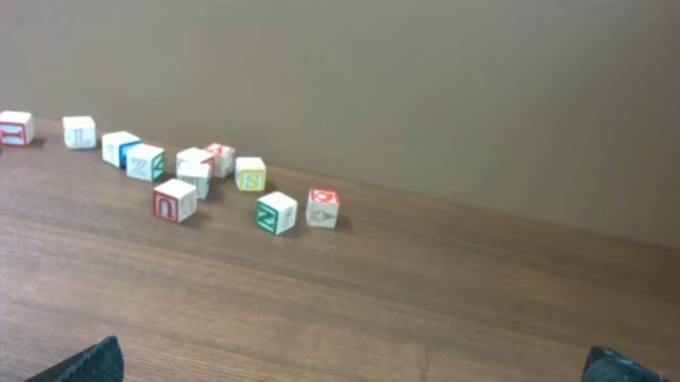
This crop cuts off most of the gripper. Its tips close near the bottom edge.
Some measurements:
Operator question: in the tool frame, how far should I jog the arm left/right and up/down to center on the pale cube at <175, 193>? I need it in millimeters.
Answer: Go 171 millimeters to the left and 117 millimeters down.
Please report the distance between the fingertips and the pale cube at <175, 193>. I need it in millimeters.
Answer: That's about 398 millimeters.
